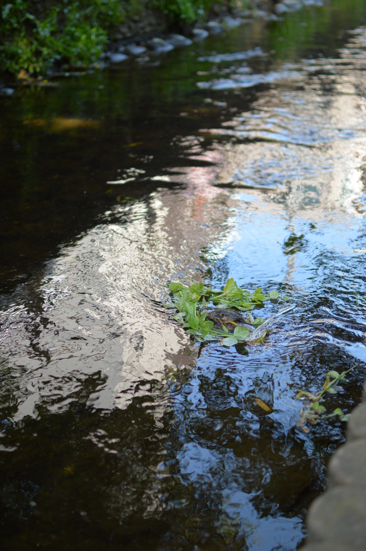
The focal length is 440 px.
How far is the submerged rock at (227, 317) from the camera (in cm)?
190.9
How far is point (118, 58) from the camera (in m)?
7.91
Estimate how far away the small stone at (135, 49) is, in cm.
839.1
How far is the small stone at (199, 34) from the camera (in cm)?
1010.2
